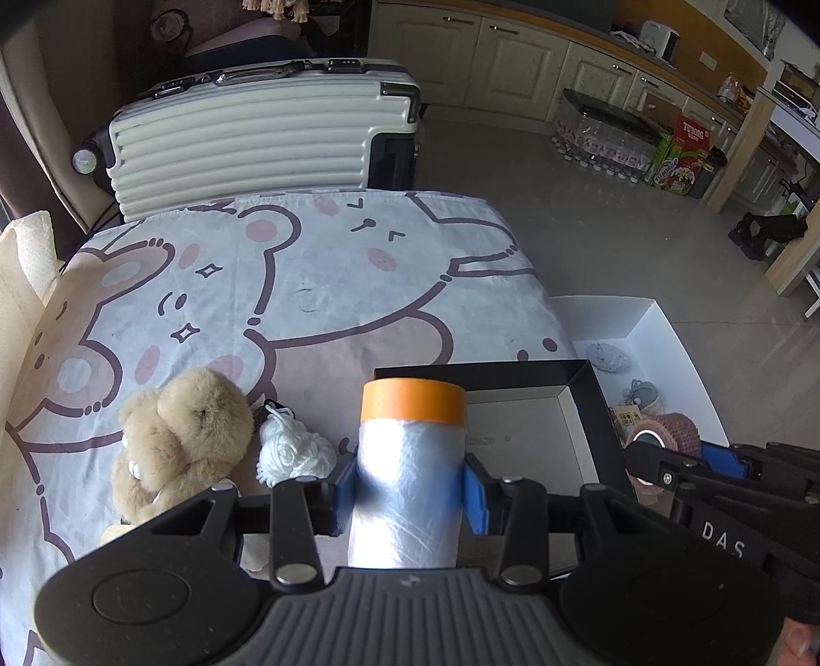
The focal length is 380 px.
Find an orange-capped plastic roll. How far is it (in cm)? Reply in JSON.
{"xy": [405, 398], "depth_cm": 13.4}
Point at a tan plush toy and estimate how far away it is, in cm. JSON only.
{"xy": [186, 433], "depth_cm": 24.6}
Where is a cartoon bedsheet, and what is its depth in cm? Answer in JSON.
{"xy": [294, 294], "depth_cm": 41.7}
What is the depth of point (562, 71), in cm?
102.4
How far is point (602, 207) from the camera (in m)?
1.011
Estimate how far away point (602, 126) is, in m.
1.007
